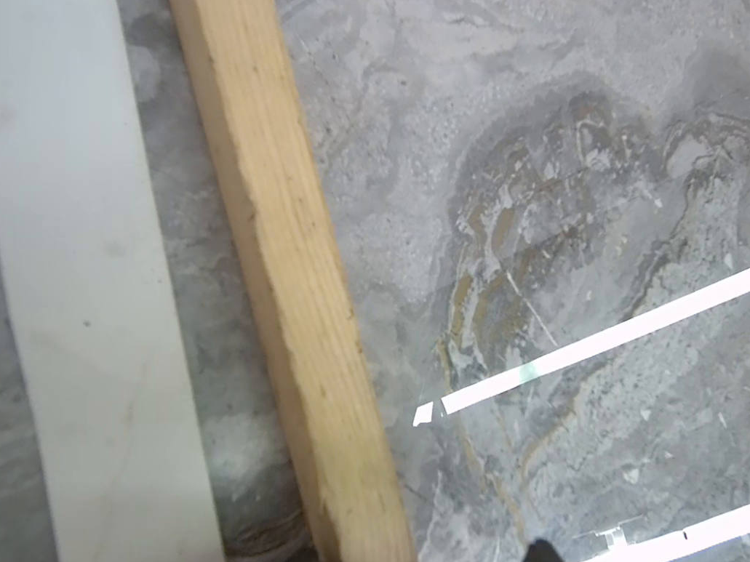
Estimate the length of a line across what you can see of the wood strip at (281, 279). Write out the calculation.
Physical size ≈ 1.9 cm
Edge pixels: (247, 289), (341, 264)
Size in the image = √((341 - 247)² + (289 - 264)²) = 97 px
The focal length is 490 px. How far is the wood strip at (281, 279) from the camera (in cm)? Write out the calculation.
Depth = focal length · physical size / size in the image = 490 · 1.9 / 97 = 9.6 cm
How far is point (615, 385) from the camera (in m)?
0.157
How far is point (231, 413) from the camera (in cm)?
9.9
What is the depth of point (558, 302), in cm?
14.7
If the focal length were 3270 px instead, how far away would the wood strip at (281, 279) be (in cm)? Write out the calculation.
Depth = focal length · physical size / size in the image = 3270 · 1.9 / 97 = 64.1 cm
